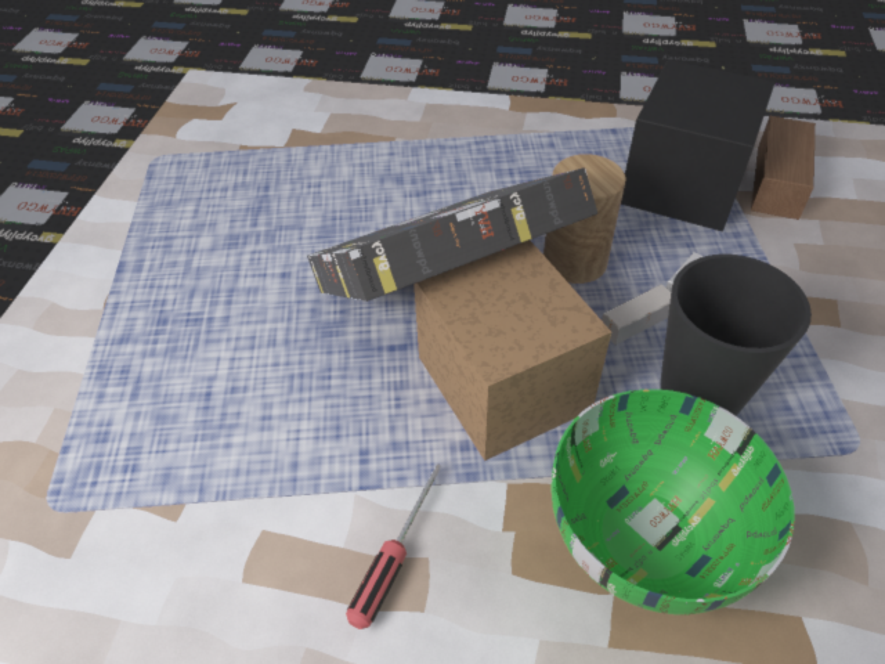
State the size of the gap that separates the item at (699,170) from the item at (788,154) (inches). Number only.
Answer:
0.3
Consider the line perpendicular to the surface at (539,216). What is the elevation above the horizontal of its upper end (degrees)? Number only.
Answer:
41
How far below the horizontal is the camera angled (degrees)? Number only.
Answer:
50
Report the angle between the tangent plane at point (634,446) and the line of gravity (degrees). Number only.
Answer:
38
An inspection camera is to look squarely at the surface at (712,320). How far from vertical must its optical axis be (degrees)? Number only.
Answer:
82
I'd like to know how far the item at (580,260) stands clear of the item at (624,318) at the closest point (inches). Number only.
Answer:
1.5
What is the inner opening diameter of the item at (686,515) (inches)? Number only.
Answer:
4.5
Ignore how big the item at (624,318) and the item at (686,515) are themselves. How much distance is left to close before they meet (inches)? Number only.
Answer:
3.3
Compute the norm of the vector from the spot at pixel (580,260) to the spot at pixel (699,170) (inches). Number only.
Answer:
4.7
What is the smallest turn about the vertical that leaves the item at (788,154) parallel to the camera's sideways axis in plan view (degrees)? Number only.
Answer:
71
